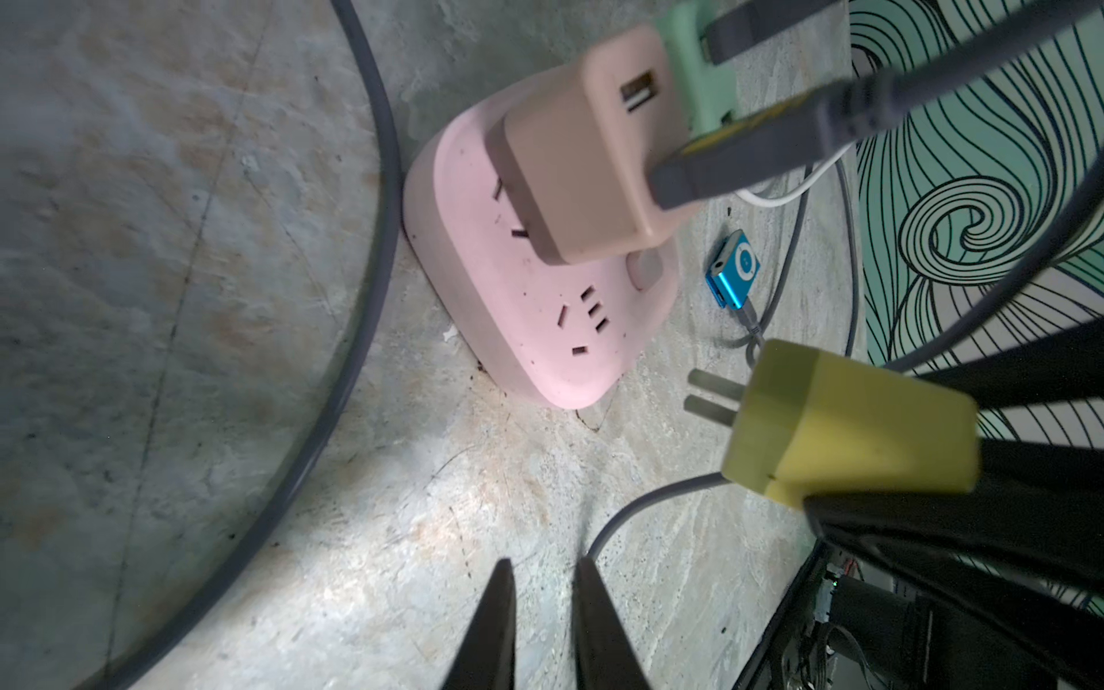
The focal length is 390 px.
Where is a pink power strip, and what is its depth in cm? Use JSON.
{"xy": [558, 326], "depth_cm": 12.8}
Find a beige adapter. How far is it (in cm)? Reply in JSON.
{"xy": [572, 147], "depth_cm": 8.7}
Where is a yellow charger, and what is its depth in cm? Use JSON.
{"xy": [837, 425], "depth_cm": 8.7}
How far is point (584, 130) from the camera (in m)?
0.083
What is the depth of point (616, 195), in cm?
8.8
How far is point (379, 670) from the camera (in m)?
0.124
